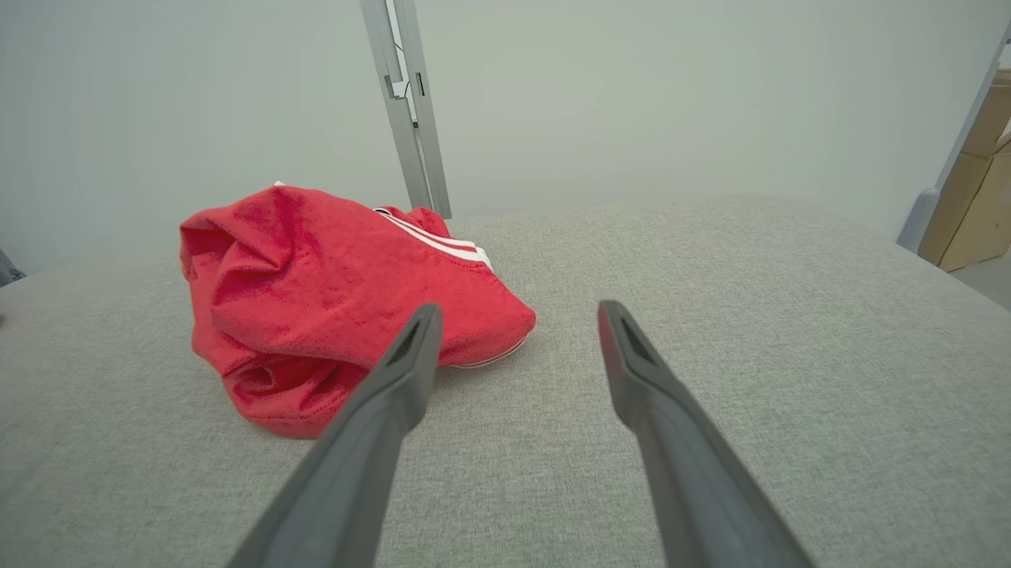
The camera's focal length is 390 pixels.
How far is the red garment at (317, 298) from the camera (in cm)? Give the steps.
Actual size ≈ 15.3 cm
Endpoints: (195, 351), (455, 240)
Size in the image = √((455 − 195)² + (351 − 240)²) = 283 px
Depth = focal length × actual size ÷ size in the image = 390 × 15.3 ÷ 283 = 21.1 cm
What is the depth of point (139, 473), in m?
0.202
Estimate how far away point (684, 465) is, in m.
0.065
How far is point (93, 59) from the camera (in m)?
0.614
